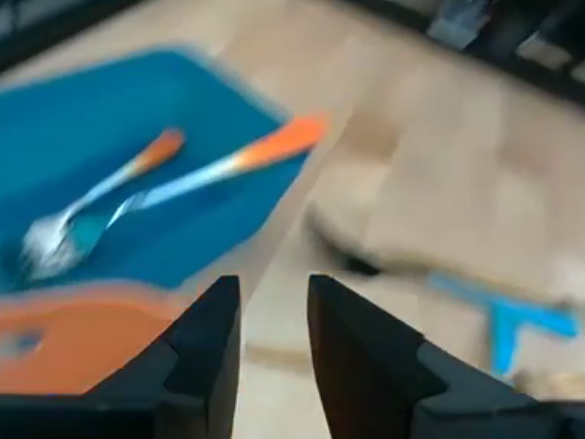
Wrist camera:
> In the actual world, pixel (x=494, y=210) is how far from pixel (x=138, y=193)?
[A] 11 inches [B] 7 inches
A
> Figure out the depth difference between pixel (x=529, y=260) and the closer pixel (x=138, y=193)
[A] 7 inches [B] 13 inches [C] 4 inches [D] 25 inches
C
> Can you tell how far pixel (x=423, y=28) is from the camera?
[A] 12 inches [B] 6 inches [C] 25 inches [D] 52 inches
C
